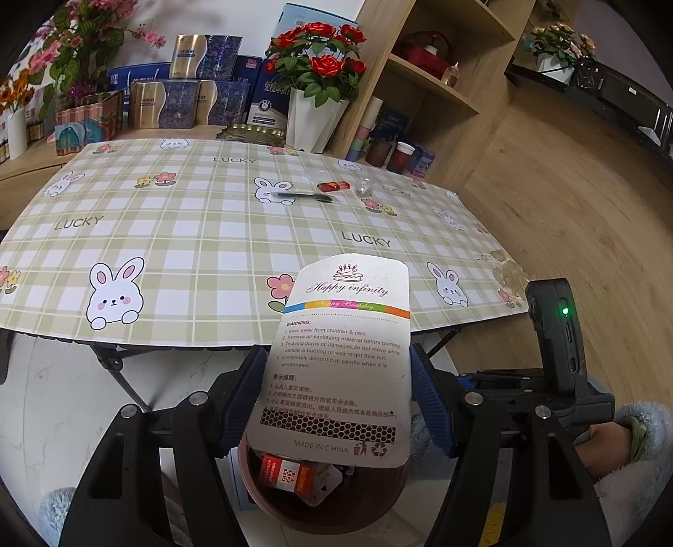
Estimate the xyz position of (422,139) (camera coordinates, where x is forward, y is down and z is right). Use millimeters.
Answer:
(955, -605, 378)

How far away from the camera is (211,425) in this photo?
2.46 inches

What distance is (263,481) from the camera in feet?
1.030

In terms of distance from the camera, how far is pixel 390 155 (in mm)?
855

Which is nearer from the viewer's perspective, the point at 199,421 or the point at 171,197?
the point at 199,421

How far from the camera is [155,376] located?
558mm

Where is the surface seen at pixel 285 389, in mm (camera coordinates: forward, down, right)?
(100, 46, -21)

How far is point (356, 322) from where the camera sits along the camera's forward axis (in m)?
0.119

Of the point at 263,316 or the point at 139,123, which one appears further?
the point at 139,123

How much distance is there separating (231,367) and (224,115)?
0.811 meters

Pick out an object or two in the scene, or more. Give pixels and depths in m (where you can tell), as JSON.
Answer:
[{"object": "brown trash bin", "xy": [295, 513]}, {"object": "white birthday-candle card", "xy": [345, 337], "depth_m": 0.113}, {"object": "black pen", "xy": [301, 196], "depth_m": 0.445}, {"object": "checked tablecloth", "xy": [189, 236], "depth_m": 0.292}, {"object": "red wrapper", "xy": [333, 185], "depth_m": 0.510}]

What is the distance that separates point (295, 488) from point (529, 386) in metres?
0.374

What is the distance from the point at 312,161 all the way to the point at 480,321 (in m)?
0.519

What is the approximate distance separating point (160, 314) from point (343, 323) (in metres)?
0.197

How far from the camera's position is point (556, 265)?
0.584 m

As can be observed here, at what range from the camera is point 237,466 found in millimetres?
443

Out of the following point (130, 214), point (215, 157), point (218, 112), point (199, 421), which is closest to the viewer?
point (199, 421)

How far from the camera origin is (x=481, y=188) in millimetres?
835
